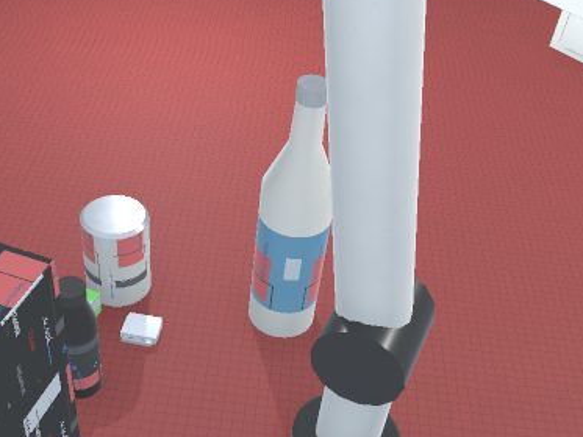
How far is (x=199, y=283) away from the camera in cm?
93.2

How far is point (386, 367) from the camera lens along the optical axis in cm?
60.7

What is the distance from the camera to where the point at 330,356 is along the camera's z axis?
626mm

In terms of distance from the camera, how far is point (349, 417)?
68.1 cm

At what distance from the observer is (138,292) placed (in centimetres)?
88.4

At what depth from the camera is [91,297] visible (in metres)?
0.853
